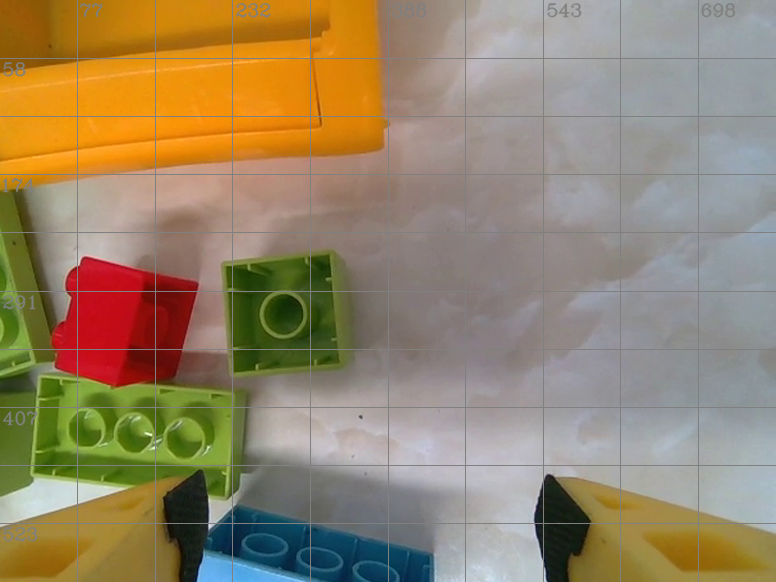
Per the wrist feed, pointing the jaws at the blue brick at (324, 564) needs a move down.
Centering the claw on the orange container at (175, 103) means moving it 0.05 meters to the left and 0.06 meters up.
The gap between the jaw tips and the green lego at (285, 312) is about 0.06 meters.
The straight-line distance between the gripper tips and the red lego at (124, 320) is 0.08 meters.
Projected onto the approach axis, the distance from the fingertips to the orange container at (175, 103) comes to 0.07 meters.
